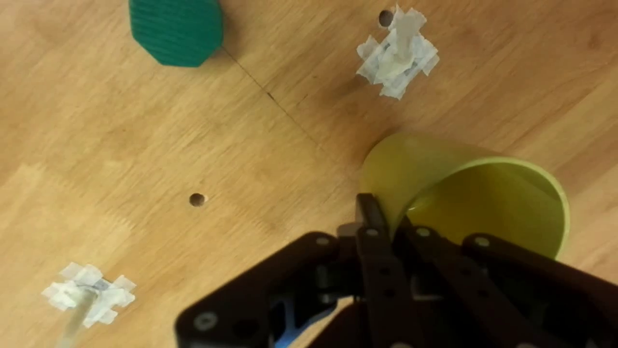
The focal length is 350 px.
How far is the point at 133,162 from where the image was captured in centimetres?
20.9

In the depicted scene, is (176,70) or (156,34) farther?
(176,70)

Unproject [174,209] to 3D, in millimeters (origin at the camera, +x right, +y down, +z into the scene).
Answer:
(-87, 21, 226)

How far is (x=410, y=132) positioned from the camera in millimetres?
235

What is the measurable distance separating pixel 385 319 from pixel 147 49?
5.69 inches

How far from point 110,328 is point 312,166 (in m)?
0.184

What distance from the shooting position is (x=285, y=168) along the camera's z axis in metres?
0.231

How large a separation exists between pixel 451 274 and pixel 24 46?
0.711ft

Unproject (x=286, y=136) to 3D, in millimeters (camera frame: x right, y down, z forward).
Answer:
(-15, -25, 222)

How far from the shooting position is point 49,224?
8.43 inches

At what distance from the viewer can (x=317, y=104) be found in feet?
0.716

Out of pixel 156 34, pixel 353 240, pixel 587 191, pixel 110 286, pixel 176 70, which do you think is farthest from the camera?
pixel 587 191

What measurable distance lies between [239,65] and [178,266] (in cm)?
14.1

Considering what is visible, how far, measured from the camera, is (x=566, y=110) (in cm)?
25.7

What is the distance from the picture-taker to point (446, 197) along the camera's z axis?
0.722ft

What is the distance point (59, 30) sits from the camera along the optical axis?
17.6 centimetres

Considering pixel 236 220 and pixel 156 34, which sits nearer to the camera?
pixel 156 34

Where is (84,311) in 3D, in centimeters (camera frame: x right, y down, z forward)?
(-14.0, 8.4, 22.0)

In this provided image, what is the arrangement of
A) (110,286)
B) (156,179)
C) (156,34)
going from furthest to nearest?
(110,286), (156,179), (156,34)

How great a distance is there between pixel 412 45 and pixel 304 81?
6.9 centimetres

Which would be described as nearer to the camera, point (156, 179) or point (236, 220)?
point (156, 179)

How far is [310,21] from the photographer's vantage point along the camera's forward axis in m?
0.198

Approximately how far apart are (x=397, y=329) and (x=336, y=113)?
0.542ft
